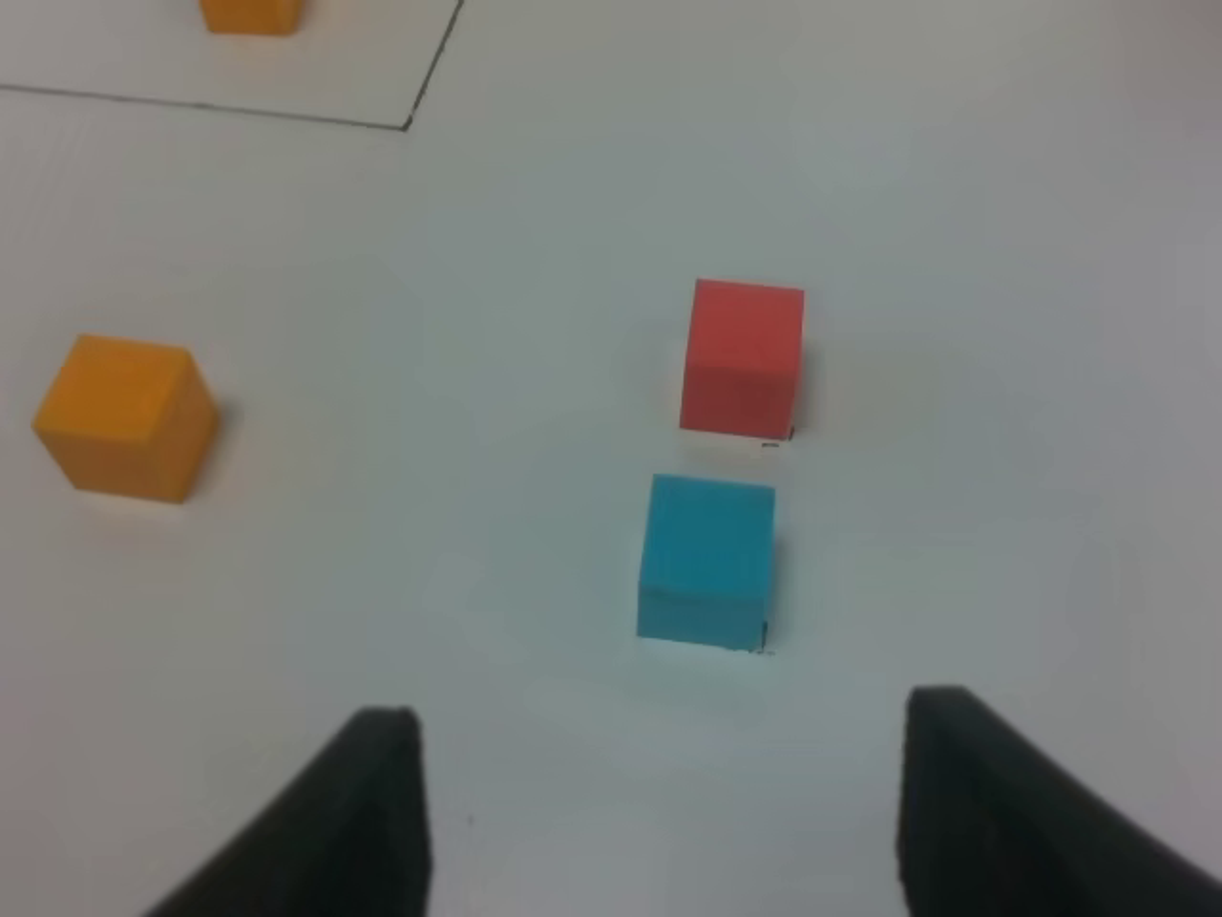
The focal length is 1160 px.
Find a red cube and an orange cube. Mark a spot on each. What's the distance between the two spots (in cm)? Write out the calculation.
Red cube: pixel (745, 354), depth ~ 41.1 cm
Orange cube: pixel (123, 415), depth ~ 39.4 cm
Difference in the image plane ~ 21.3 cm
Depth difference = 41.1 - 39.4 = 1.7 cm
Total distance = sqrt(difference in the image plane**2 + depth difference**2) = sqrt(21.3**2 + 1.7**2) = 21.4 cm
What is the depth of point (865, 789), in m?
0.37
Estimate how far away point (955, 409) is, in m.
0.45
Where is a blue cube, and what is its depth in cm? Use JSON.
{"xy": [709, 558], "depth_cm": 36.9}
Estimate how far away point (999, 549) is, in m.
0.42
